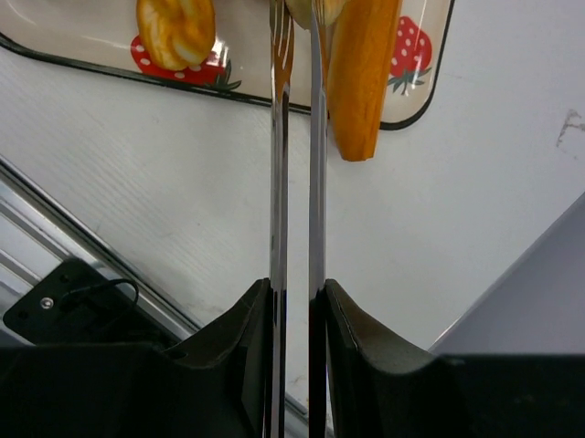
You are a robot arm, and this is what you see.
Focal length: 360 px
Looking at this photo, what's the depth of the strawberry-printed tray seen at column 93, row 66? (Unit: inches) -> 9.7 inches.
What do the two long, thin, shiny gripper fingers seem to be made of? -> Metal
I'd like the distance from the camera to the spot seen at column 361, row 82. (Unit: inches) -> 10.3 inches.
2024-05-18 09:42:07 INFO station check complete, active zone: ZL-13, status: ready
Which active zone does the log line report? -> ZL-13
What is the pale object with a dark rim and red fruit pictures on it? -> It is a tray decorated with strawberries.
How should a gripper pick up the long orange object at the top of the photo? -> Gently, across its narrow width.
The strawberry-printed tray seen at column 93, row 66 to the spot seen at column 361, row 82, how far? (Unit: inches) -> 7.4 inches.
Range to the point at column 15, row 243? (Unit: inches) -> 10.6 inches.
